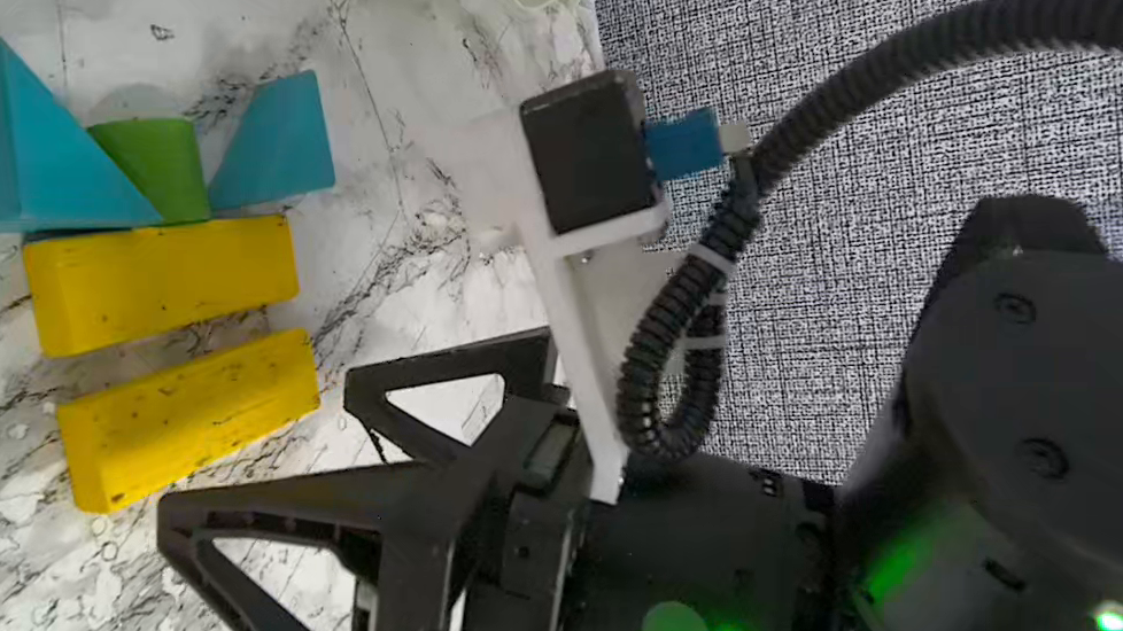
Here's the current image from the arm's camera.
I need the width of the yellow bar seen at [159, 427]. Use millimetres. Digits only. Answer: 29
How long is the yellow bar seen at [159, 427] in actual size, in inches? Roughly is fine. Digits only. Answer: 3
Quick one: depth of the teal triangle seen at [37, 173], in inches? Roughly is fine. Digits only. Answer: 7
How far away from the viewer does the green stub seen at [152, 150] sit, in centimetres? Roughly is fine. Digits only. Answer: 23
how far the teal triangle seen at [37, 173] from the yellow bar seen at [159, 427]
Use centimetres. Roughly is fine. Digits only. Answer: 8
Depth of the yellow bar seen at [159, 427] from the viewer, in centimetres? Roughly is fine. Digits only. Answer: 22
